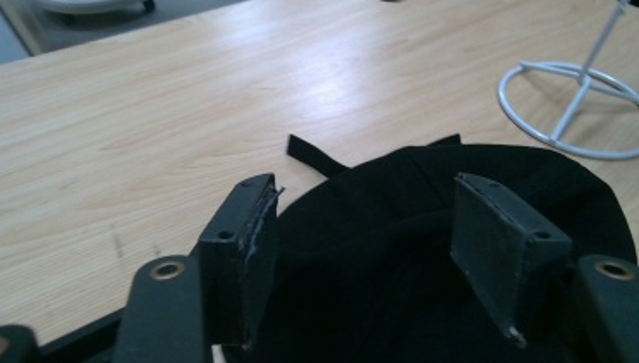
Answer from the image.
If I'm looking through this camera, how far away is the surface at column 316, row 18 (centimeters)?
45.0 centimeters
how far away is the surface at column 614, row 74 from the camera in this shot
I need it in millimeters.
371 millimeters
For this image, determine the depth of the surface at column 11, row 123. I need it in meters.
0.326 meters
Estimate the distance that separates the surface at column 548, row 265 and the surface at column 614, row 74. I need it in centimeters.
41.6 centimeters
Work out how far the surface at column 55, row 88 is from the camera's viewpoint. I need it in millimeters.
359 millimeters
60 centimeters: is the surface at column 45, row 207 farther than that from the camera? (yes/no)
No
